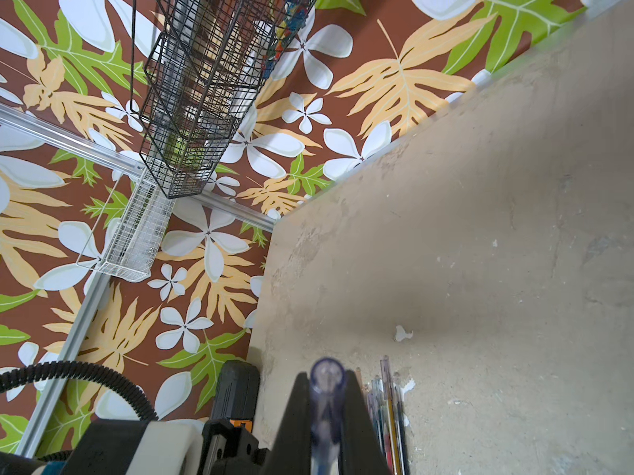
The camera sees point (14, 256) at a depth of 61.1 centimeters.
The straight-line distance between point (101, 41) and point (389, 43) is 47.4 centimeters.
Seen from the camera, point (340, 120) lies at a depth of 53.5 centimeters.
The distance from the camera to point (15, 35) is 46.3 centimeters.
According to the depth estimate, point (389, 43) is 39.4 centimeters from the camera.
